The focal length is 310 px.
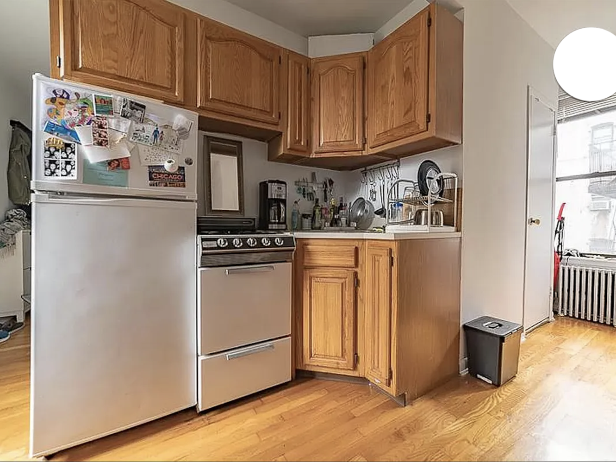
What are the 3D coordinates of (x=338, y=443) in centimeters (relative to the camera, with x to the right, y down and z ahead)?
(14, 96, 139)

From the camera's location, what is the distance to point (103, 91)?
1417 millimetres

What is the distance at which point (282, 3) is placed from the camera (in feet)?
7.09

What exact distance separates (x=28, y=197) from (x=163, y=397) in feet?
3.52

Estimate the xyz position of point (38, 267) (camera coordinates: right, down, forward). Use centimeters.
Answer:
(-108, 15, 125)

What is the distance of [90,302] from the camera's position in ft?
4.42

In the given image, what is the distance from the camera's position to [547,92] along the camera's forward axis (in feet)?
9.09

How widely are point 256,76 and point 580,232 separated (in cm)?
356

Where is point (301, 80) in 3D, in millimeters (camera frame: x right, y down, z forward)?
(-49, -1098, 2251)

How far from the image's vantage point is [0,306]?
183 centimetres

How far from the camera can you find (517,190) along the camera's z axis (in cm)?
242

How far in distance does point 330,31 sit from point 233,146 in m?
1.21

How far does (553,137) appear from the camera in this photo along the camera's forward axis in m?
2.84

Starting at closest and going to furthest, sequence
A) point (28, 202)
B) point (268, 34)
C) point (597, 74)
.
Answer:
point (28, 202)
point (597, 74)
point (268, 34)

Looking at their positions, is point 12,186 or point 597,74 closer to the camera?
point 12,186

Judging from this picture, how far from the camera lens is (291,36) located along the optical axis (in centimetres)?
244

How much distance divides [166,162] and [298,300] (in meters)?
1.08

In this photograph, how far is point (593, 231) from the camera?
309 cm

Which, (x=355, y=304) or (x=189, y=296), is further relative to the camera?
(x=355, y=304)

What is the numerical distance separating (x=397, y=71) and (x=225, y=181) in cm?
138

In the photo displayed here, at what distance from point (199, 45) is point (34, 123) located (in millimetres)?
982

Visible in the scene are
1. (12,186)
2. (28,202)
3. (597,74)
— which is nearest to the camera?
(28,202)
